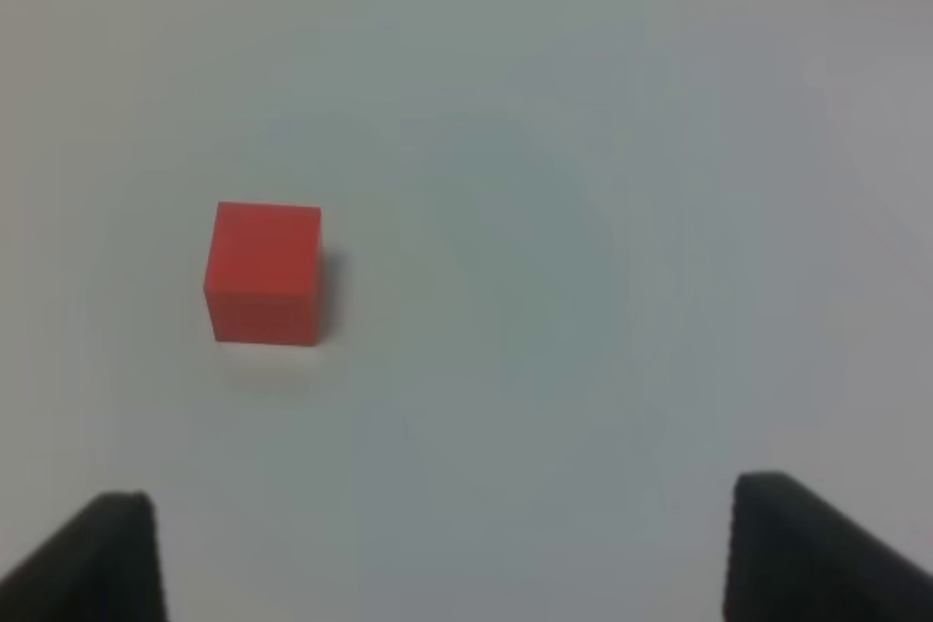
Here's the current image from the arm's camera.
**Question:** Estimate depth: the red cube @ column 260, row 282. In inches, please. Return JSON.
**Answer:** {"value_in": 14.7}

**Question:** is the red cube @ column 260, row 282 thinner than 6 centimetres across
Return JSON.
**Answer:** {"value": true}

